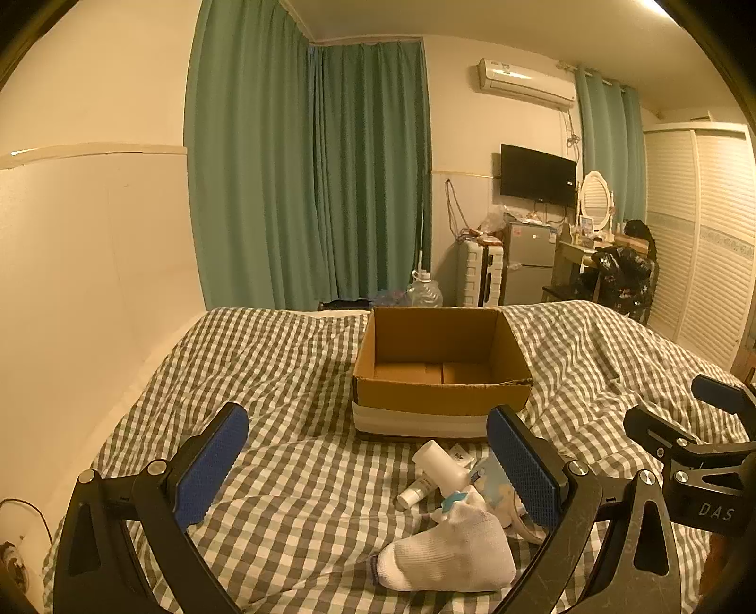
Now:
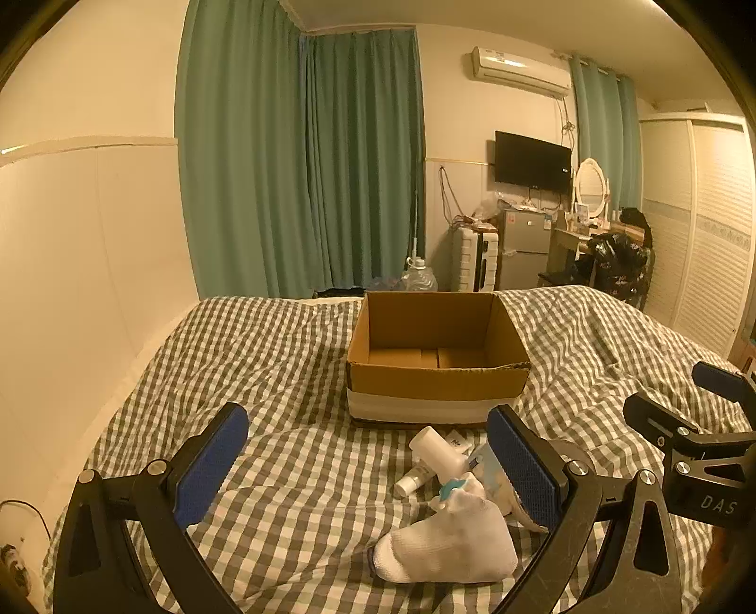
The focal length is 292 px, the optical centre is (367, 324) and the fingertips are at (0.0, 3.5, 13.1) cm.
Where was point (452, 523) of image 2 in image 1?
[454, 534]
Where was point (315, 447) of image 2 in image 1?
[320, 459]
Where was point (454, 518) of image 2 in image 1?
[456, 529]
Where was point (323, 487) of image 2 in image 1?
[328, 497]
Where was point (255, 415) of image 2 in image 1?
[261, 426]
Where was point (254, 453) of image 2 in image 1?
[260, 464]
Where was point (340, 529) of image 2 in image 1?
[344, 538]
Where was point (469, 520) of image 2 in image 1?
[470, 531]
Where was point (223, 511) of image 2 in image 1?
[230, 519]
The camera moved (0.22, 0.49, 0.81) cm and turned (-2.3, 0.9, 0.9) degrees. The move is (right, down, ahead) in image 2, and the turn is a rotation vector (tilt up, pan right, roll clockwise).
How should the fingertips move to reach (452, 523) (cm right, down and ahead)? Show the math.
Match in image 1: (454, 534)
Lens distortion: too large to triangulate
Depth ≈ 15.7 cm
Right of the camera ≈ 5.8 cm
Down from the camera ≈ 13.4 cm
Offset = (right, down, depth) − fingertips = (5.8, 13.4, 15.7) − (0.0, 3.5, 13.1) = (5.8, 9.9, 2.6) cm
If I closed now, would that point be between the fingertips? no
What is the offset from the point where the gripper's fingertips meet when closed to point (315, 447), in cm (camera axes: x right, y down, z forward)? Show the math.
Match in image 1: (320, 459)
Lens distortion: small
Corrected for the turn = (320, 459) rotated by (2.3, -0.9, -0.9) degrees = (318, 446)
Shift in x = 318 − 315 = 3 px, too small to triangulate
Depth ≈ 31.0 cm
Right of the camera ≈ -5.9 cm
Down from the camera ≈ 14.1 cm
Offset = (right, down, depth) − fingertips = (-5.9, 14.1, 31.0) − (0.0, 3.5, 13.1) = (-5.9, 10.6, 17.9) cm
If I closed now, would that point be between the fingertips? no
